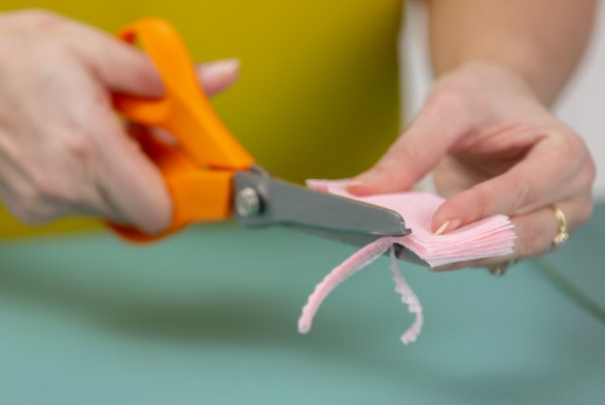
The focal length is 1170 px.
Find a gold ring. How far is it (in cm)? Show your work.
Pixel: (562, 229)
Edges: (559, 208), (559, 248)
Span in the image = 248 - 208 = 40 px
Real span ≈ 1.9 cm
Depth = focal length * real span / span in the image = 1170 * 1.9 / 40 = 55.6 cm
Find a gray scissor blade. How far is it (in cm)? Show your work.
Pixel: (312, 208)
Edges: (236, 193), (409, 230)
Span in the image = sqrt((409 - 236)^2 + (230 - 193)^2) = 177 px
Real span ≈ 8.1 cm
Depth = focal length * real span / span in the image = 1170 * 8.1 / 177 = 53.5 cm
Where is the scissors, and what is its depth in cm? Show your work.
Pixel: (226, 164)
Edges: (120, 37), (423, 261)
Span in the image = sqrt((423 - 120)^2 + (261 - 37)^2) = 377 px
Real span ≈ 19.2 cm
Depth = focal length * real span / span in the image = 1170 * 19.2 / 377 = 59.6 cm
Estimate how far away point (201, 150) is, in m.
0.60
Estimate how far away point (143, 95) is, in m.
0.61
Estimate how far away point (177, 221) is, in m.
0.61
